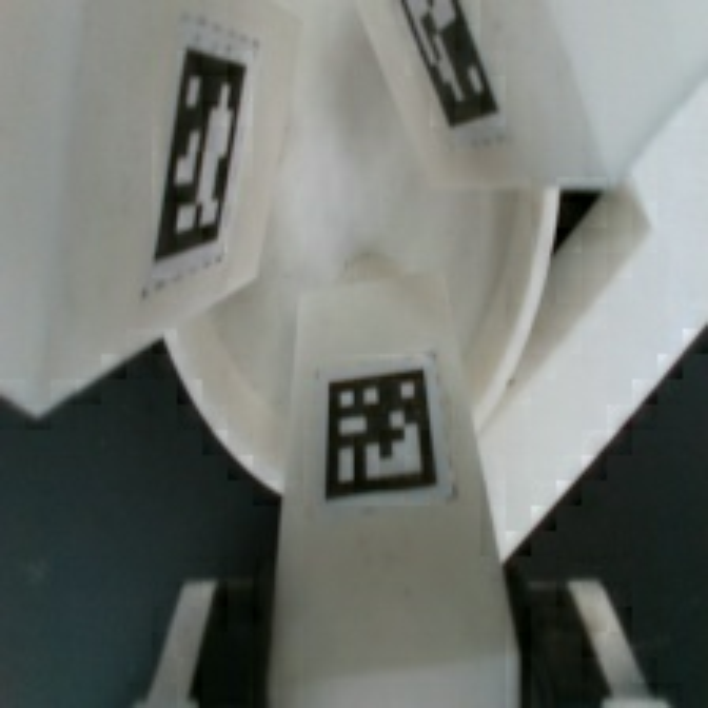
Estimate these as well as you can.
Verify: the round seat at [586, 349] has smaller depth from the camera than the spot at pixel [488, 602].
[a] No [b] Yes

[a] No

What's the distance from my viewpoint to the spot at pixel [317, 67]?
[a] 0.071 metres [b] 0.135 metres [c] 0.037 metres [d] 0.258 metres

[b] 0.135 metres

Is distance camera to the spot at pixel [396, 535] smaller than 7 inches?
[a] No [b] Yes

[b] Yes

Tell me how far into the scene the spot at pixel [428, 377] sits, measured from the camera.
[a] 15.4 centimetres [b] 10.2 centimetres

[b] 10.2 centimetres

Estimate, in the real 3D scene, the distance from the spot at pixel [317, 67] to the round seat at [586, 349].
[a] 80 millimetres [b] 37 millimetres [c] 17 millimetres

[a] 80 millimetres

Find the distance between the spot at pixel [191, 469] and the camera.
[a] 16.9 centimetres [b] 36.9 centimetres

[a] 16.9 centimetres

